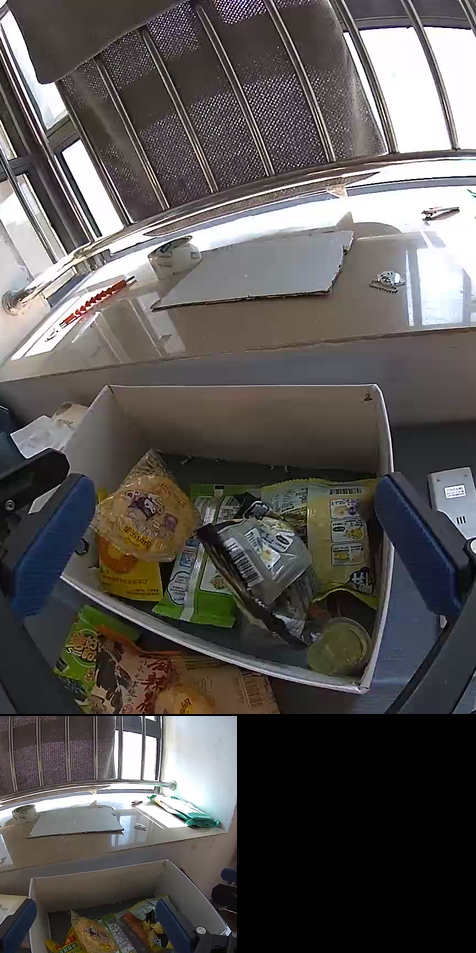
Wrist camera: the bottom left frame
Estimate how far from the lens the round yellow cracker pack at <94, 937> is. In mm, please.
172 mm
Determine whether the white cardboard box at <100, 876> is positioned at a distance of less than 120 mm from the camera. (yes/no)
No
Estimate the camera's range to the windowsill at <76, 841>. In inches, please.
13.7 in
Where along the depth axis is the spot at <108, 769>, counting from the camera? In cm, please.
68.2 cm
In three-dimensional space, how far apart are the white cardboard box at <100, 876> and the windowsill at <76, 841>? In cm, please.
12.7 cm
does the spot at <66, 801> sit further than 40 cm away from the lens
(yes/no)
Yes
